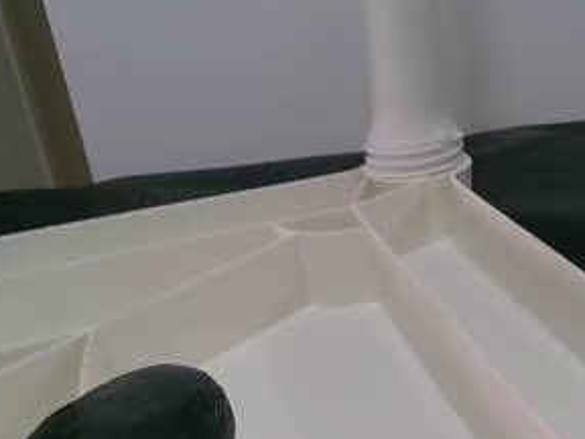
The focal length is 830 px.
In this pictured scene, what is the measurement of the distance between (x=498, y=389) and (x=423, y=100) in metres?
0.354

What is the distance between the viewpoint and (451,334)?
0.867 ft

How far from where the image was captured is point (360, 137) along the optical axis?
578 millimetres

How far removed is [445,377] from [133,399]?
7.57 inches

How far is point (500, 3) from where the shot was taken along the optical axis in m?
0.548

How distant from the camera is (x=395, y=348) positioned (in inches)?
12.10

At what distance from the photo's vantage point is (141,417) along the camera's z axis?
8.3 centimetres

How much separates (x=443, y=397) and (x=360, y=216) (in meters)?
0.173

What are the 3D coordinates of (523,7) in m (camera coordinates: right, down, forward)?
(0.153, -0.140, 0.548)

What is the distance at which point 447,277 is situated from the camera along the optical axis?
1.157 ft

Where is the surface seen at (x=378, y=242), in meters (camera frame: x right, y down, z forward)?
(0.038, 0.011, 0.358)

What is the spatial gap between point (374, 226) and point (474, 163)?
0.153 m

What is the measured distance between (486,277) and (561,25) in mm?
275

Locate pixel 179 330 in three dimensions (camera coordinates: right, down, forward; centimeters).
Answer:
(-4.2, 4.3, 32.0)

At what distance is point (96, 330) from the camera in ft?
0.989

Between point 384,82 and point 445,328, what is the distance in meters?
0.311

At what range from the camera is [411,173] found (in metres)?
0.518

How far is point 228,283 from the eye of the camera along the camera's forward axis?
33.7cm
